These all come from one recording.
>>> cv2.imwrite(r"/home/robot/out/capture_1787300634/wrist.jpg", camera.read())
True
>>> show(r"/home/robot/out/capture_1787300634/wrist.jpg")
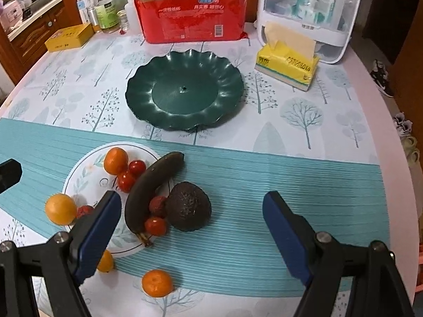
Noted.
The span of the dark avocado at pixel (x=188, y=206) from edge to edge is 61 millimetres.
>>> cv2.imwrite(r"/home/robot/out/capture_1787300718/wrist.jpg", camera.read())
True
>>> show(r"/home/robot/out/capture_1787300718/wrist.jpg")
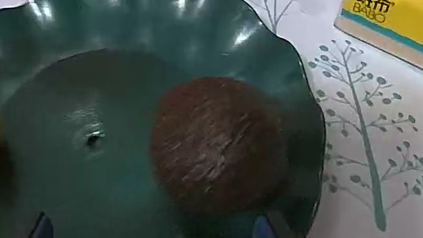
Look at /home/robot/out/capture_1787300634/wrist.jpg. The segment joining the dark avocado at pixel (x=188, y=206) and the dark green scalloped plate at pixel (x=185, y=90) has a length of 256 millimetres.
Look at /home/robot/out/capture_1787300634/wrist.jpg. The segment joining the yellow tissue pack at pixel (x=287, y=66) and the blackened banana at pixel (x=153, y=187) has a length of 361 millimetres.
